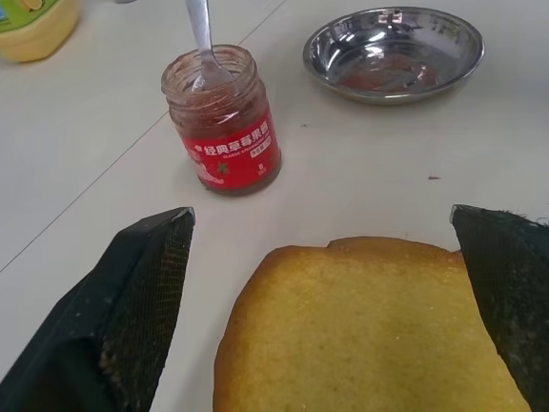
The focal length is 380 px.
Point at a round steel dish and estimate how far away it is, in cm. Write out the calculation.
Position in the image: (396, 52)
Edge pixels: (303, 55), (482, 55)
Apparent size = 482 − 303 = 179 px
True size ≈ 14.1 cm
Distance = focal length × true size ÷ apparent size = 380 × 14.1 ÷ 179 = 29.9 cm
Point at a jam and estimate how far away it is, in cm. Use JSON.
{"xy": [222, 120], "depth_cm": 20.8}
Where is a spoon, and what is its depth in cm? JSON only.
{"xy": [198, 21], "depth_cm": 20.0}
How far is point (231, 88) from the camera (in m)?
0.20
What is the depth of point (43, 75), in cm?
42.8
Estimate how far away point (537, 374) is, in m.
0.07
